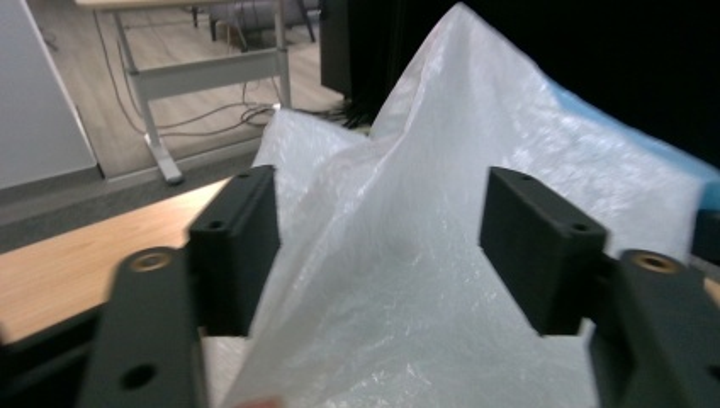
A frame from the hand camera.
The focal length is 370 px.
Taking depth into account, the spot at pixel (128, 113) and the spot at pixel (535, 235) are 247 cm apart.
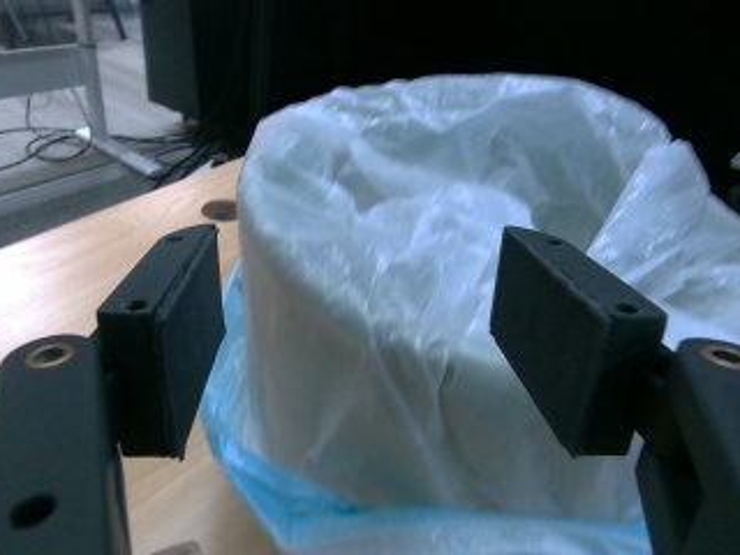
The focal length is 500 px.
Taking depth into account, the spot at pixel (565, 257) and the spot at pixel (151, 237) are 46 cm apart.
